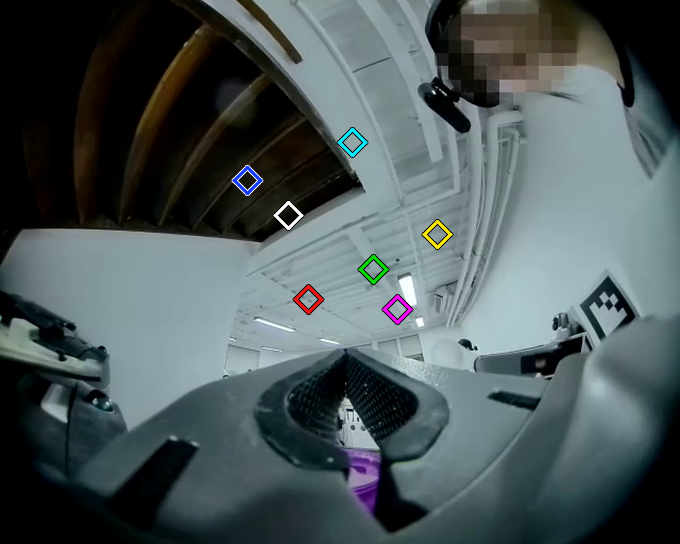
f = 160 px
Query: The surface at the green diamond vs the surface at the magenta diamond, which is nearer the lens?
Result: surface at the green diamond
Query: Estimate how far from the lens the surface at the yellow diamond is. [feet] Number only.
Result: 6.3
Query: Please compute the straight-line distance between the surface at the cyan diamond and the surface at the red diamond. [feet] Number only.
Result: 9.0
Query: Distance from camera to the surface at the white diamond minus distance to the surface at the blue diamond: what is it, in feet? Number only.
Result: 2.0
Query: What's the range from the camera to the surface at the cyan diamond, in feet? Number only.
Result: 2.9
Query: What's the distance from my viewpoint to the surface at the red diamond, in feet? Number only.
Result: 10.3
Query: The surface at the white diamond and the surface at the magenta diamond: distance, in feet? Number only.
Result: 10.8
